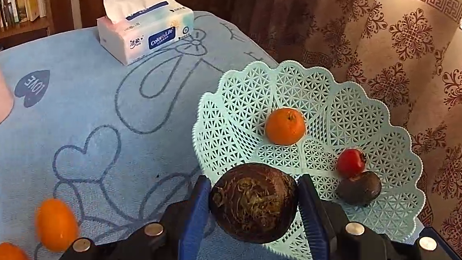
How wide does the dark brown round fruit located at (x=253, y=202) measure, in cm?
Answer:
Around 4 cm, I'd say.
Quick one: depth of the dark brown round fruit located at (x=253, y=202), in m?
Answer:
It's roughly 0.10 m from the lens.
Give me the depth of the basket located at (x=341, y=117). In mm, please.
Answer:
The camera is 279 mm from the basket located at (x=341, y=117).
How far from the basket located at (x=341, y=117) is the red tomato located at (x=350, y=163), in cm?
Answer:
Estimated: 7 cm.
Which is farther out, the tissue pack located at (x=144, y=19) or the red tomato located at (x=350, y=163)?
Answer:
The tissue pack is more distant.
